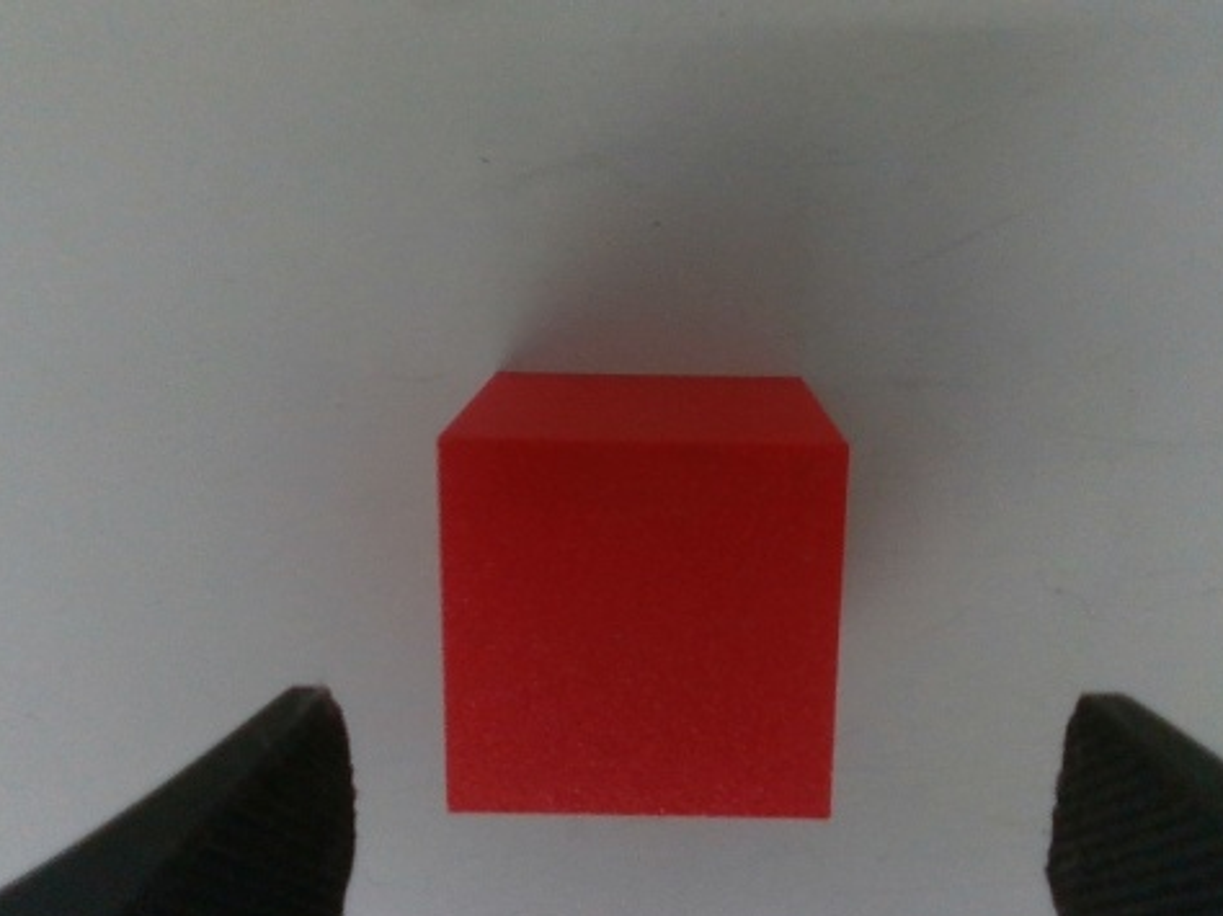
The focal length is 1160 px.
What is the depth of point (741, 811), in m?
0.145
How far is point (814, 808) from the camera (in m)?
0.145
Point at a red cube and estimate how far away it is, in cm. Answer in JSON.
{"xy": [643, 491], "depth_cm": 13.7}
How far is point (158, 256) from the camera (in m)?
0.180
